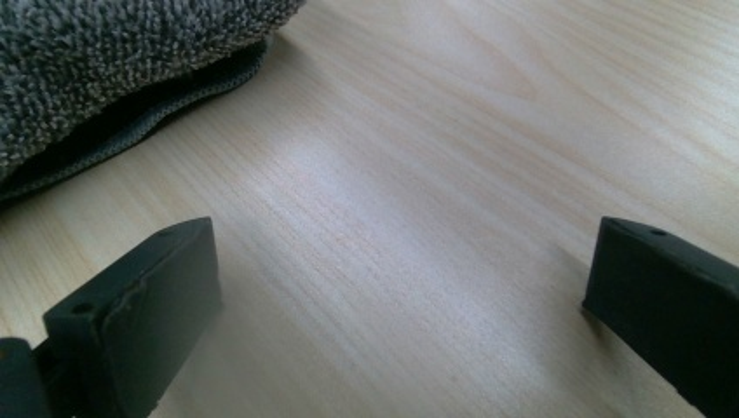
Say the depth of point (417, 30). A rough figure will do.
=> Depth: 14 cm.
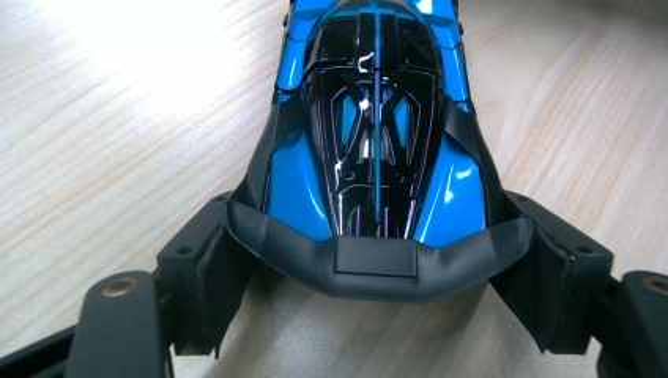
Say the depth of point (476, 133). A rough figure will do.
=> Depth: 9 cm.
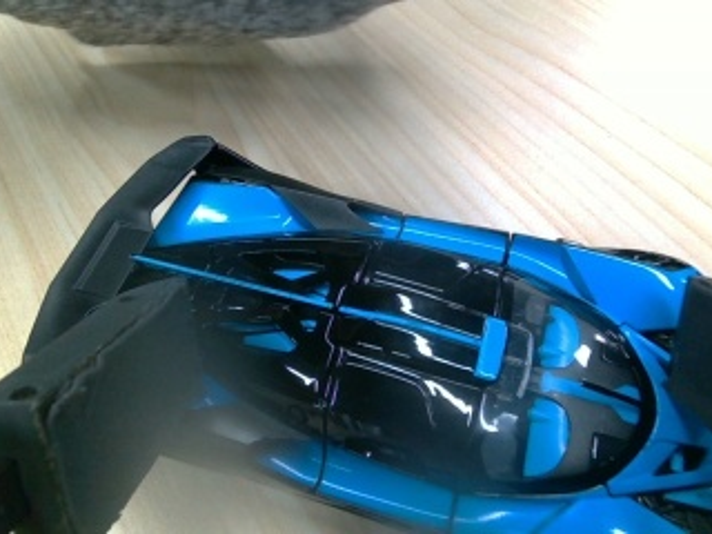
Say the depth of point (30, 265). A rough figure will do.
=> Depth: 15 cm.
